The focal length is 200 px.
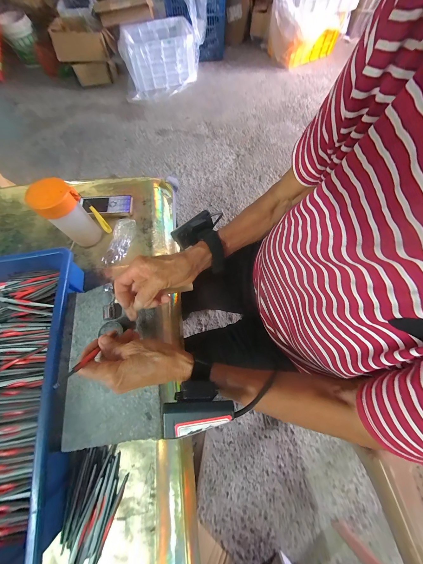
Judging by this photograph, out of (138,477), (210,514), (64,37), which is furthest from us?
(64,37)

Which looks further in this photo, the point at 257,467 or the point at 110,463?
the point at 257,467

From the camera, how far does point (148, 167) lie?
1.351 m

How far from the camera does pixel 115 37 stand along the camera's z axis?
5.169 feet

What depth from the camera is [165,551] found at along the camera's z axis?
0.868ft

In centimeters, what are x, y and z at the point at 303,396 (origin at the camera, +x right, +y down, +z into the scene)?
(10.1, 12.7, 21.9)

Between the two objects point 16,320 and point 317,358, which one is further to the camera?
point 16,320

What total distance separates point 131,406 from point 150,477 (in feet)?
0.376

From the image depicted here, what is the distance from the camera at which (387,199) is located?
15.2cm

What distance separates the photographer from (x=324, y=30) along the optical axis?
5.165 feet

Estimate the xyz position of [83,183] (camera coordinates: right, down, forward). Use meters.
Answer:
(-0.325, -0.251, 0.506)

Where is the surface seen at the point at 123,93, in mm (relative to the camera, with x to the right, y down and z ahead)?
(-725, -1545, 1632)

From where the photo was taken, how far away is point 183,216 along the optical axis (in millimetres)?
1147

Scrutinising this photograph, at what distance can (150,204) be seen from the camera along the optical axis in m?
0.496

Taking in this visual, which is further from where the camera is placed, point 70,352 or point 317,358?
point 70,352

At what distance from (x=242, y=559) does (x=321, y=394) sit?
854 millimetres

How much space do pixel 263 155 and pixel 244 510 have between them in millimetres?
1769

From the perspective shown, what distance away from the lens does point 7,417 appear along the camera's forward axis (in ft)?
0.949

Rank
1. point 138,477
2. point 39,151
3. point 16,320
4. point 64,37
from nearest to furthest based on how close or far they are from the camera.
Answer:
point 138,477 < point 16,320 < point 39,151 < point 64,37

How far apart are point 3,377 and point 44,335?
0.248 feet

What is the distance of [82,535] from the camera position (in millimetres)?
258

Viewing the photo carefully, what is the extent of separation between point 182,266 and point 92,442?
0.265 metres

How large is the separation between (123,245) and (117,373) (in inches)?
12.48
